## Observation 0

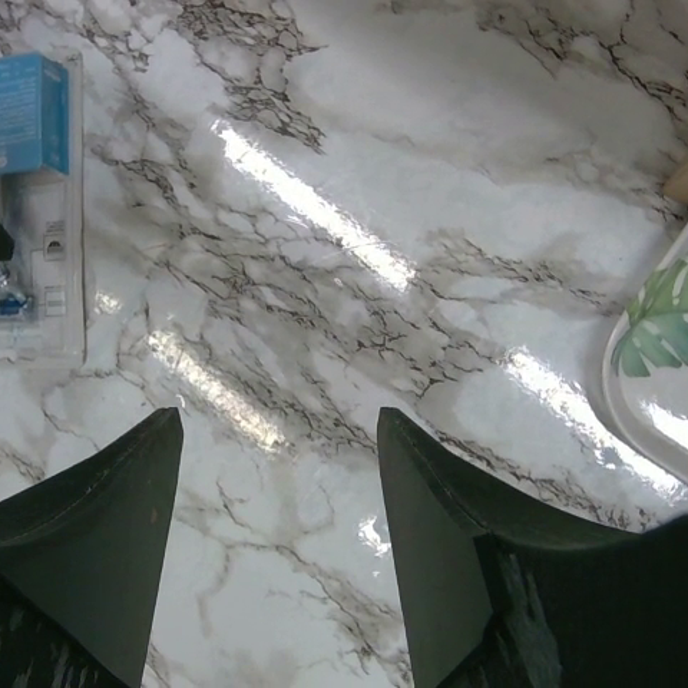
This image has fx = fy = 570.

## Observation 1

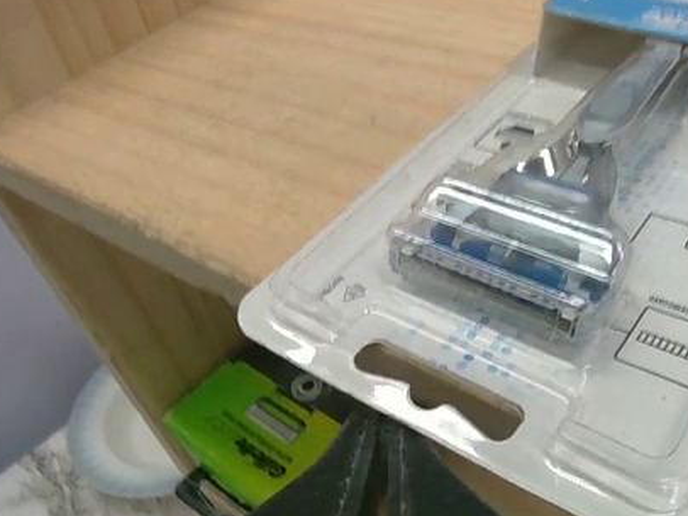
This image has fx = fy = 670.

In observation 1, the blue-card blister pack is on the right.
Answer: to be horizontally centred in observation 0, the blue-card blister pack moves right.
